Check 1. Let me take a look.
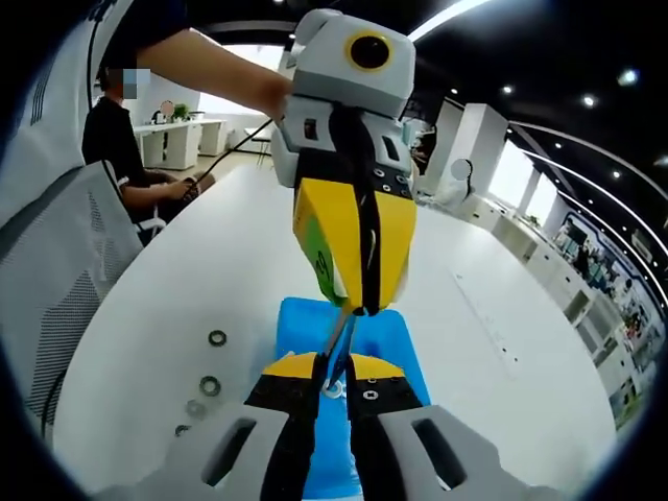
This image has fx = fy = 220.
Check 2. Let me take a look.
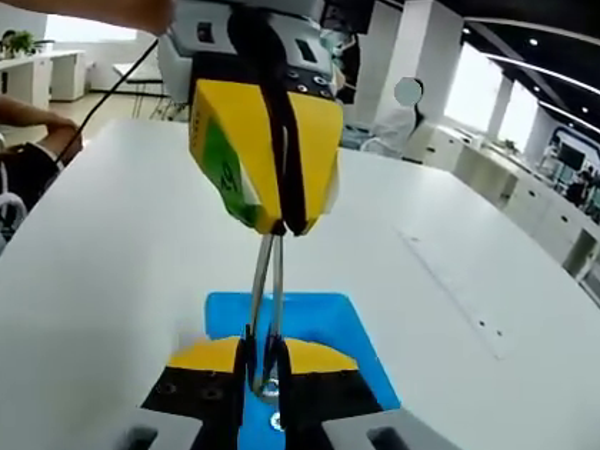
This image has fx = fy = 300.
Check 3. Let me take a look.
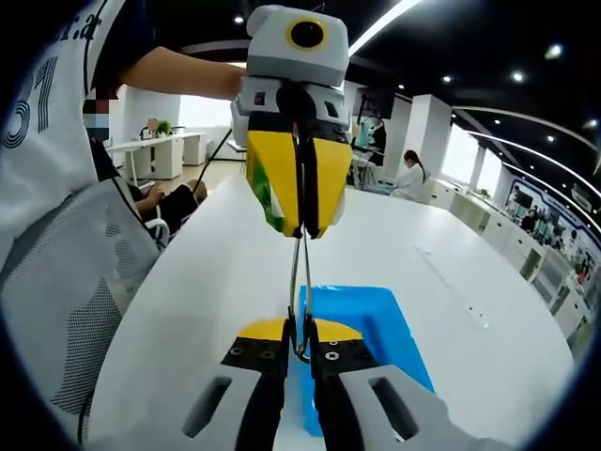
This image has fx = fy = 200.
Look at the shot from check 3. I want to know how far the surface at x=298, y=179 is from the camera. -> The estimated depth of the surface at x=298, y=179 from the camera is 3.4 inches.
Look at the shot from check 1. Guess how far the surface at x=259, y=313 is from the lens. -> From where the picture was taken, the surface at x=259, y=313 is about 9.3 inches away.
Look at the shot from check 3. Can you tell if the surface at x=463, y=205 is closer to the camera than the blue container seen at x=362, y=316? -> No
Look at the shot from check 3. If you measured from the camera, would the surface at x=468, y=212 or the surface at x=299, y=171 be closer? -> Of the surface at x=468, y=212 and the surface at x=299, y=171, nearest the camera position is the surface at x=299, y=171.
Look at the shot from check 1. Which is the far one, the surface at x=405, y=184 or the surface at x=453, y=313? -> Looking at the surface at x=405, y=184 and the surface at x=453, y=313, the one further back is the surface at x=453, y=313.
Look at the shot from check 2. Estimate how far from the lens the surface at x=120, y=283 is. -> The surface at x=120, y=283 is at a depth of 10.1 inches.
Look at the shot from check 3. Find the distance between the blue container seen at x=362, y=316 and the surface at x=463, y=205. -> Measured point to point, the blue container seen at x=362, y=316 and the surface at x=463, y=205 are 118.2 inches apart.
